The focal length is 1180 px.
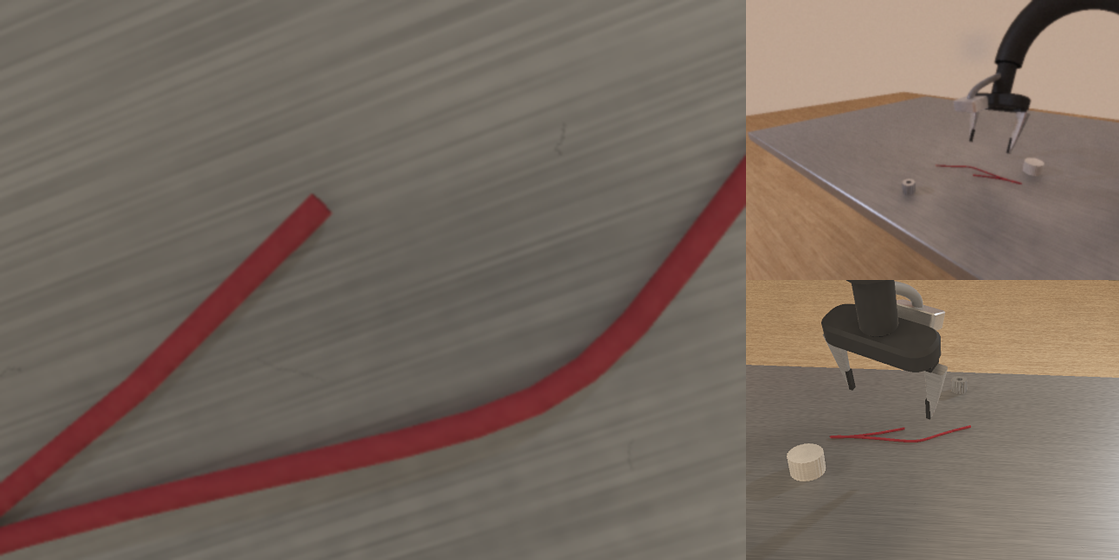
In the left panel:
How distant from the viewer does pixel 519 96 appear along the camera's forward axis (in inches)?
5.89

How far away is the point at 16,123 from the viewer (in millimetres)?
153

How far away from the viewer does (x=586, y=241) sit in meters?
0.15

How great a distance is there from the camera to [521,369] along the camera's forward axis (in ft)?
0.50

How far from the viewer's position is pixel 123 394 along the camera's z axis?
153 mm

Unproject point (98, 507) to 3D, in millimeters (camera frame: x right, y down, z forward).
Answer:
(-37, 31, 155)

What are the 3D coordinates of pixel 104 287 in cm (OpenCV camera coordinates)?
(-3.6, 0.1, 15.5)

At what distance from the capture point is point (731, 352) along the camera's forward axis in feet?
0.50

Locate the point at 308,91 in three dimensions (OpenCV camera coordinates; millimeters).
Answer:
(-8, -24, 151)

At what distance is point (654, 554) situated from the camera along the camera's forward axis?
0.511 ft

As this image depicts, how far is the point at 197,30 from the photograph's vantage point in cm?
15.1

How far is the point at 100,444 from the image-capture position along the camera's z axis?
0.16 metres
